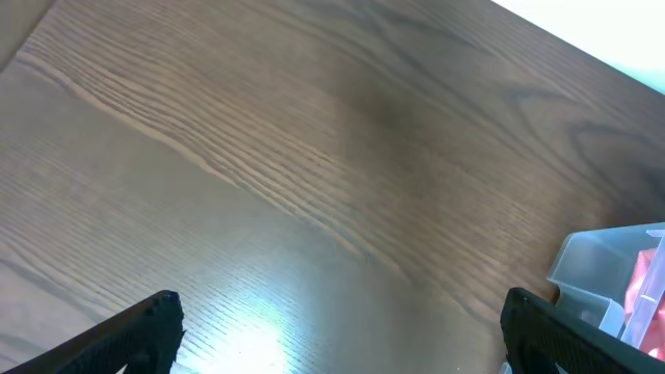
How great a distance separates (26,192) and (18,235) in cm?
4.7

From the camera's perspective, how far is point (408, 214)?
0.382 meters

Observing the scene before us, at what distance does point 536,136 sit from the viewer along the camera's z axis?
1.309ft

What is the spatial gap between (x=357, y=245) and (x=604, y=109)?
34.3 cm

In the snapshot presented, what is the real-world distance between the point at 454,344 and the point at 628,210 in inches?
10.21

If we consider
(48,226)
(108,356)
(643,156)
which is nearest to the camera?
(108,356)

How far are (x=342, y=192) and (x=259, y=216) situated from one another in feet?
0.316

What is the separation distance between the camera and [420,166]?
1.278 feet

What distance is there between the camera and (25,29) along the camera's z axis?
1.285 ft

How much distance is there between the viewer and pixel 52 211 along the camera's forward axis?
368 mm

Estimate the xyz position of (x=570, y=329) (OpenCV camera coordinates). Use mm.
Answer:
(48, 29, 68)

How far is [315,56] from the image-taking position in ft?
1.317

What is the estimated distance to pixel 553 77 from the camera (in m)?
0.409

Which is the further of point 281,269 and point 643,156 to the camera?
point 643,156

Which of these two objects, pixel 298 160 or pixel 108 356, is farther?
pixel 298 160

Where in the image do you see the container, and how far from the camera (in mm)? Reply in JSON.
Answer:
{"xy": [596, 264], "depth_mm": 372}

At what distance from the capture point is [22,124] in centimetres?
37.8

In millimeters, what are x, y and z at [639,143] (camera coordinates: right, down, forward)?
(368, -53, 402)
